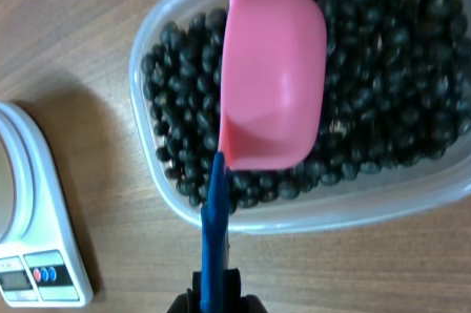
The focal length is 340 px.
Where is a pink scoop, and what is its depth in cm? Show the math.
Pixel: (275, 45)
Edges: (222, 82), (323, 85)
Size in the image = √((323 - 222)² + (85 - 82)²) = 101 px
Actual size ≈ 3.9 cm
Distance = focal length × actual size / size in the image = 340 × 3.9 / 101 = 13.1 cm
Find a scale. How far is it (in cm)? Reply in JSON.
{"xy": [35, 262], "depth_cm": 34.3}
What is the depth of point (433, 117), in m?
0.146
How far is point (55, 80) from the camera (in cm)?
31.3
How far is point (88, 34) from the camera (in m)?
0.282
